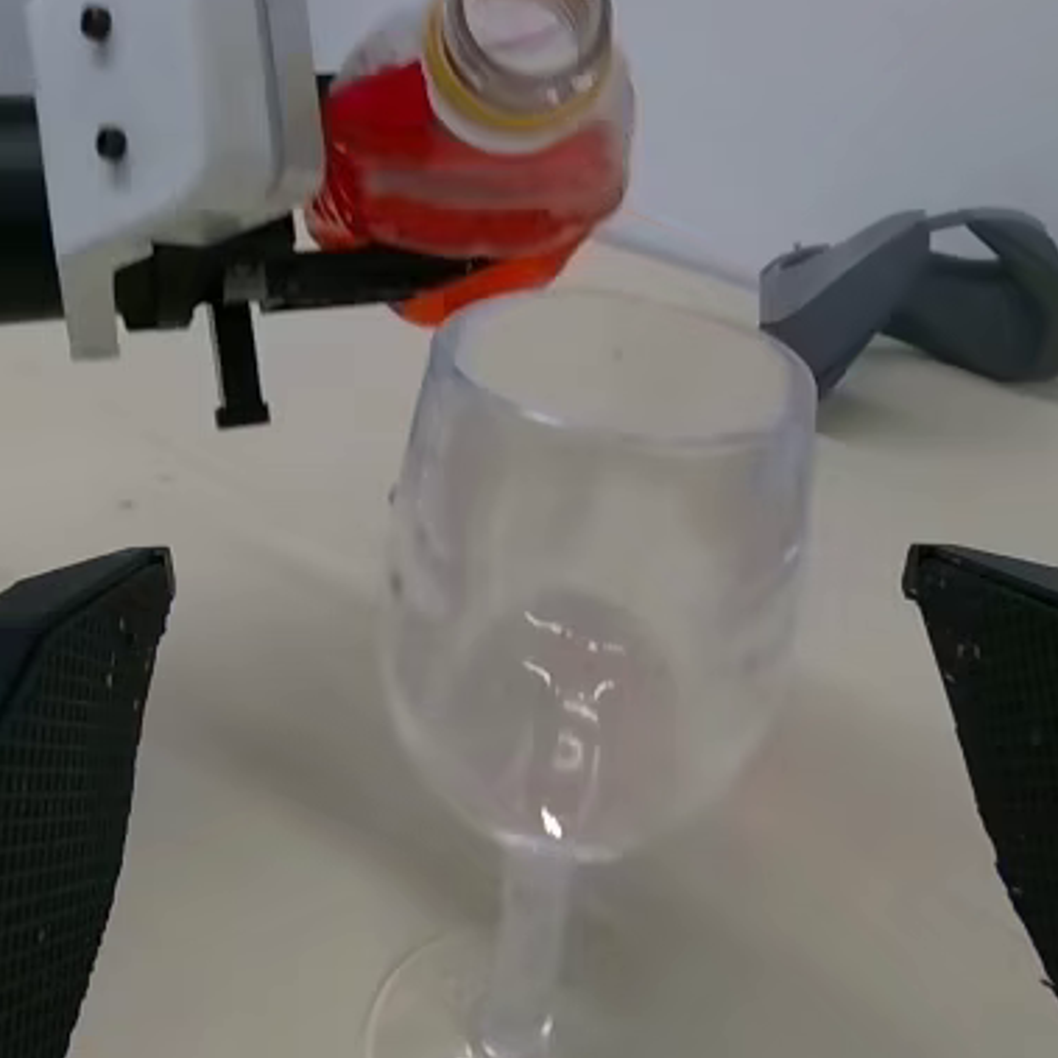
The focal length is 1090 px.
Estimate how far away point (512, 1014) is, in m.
0.255
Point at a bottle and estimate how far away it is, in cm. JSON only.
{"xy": [478, 115], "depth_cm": 17.4}
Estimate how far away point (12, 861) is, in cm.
6.7
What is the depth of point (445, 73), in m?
0.172
